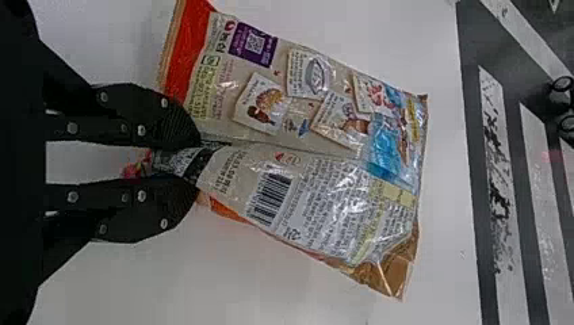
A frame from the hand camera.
Which is farther out, the spot at x=442, y=249 or the spot at x=525, y=282?

the spot at x=525, y=282

Camera distance of the spot at x=475, y=41? In m, please.

2.50 m

Guess how far the spot at x=387, y=42 is from the lens. In m, please.

0.39 m

